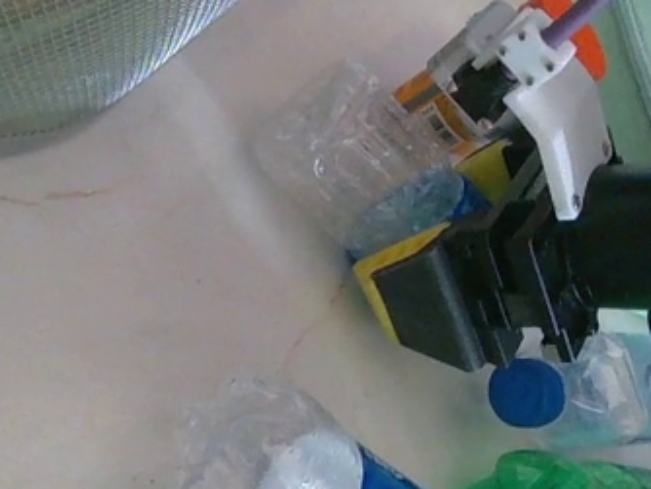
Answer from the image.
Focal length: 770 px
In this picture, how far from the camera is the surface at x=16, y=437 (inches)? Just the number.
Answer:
9.2
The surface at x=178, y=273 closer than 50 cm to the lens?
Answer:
yep
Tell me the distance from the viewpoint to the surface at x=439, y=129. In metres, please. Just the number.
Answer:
0.412
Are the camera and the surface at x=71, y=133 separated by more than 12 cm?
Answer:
yep
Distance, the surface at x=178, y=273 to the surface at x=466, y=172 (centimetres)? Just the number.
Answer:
15.9
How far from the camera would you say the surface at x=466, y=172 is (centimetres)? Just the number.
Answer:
38.3
